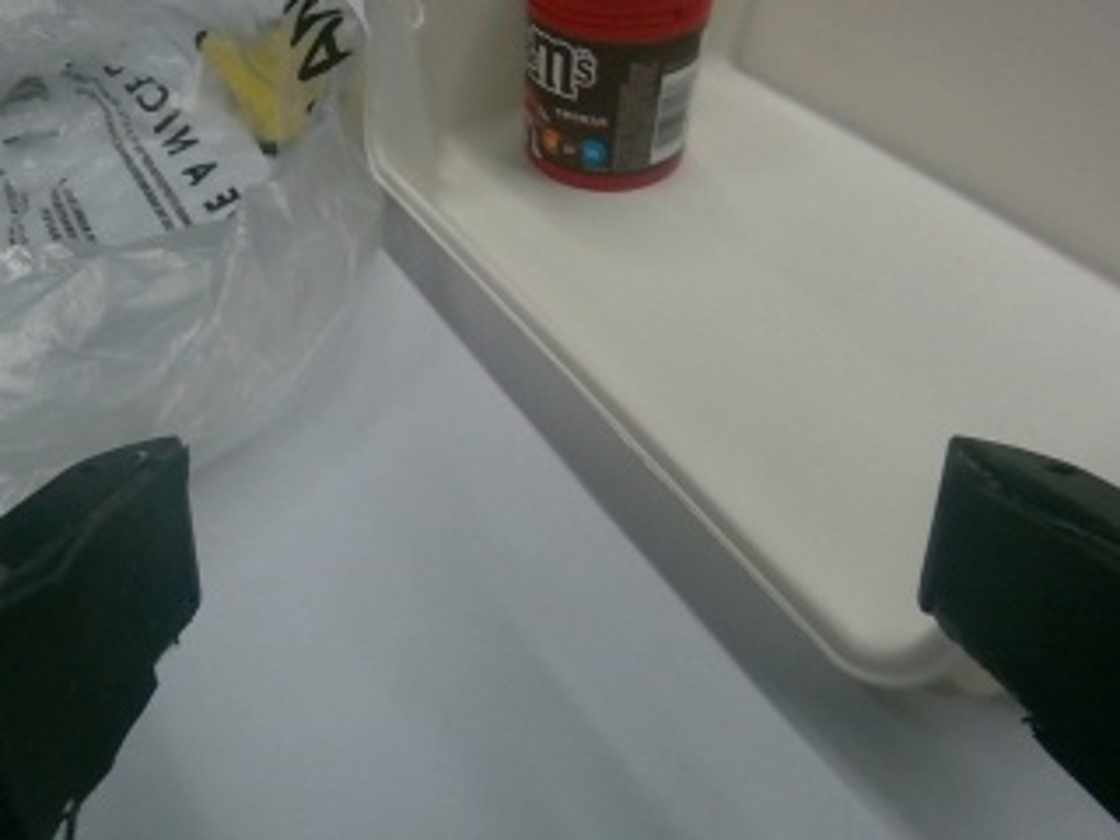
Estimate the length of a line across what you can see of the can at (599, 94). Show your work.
Real size ≈ 5.9 cm
Edge pixels: (526, 94), (691, 94)
Size in the image = 691 - 526 = 165 px
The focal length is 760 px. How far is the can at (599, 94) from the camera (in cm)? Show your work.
Depth = focal length * real size / size in the image = 760 * 5.9 / 165 = 27.2 cm
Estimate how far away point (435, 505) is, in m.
0.20
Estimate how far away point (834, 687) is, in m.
0.17
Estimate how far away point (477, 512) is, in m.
0.20
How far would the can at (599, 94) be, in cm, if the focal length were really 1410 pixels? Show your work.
Depth = focal length * real size / size in the image = 1410 * 5.9 / 165 = 50.4 cm
